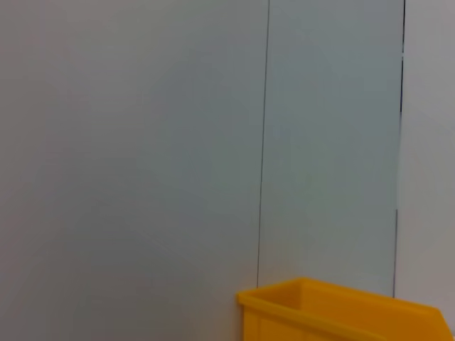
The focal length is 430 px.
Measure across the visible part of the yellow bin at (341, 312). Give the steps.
True span: about 21.8 cm
Opposite edges: (241, 309), (437, 309)
Span in pixels = 437 - 241 = 196 px
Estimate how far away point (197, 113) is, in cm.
47.5
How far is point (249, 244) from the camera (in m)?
0.538
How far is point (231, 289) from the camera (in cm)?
51.5
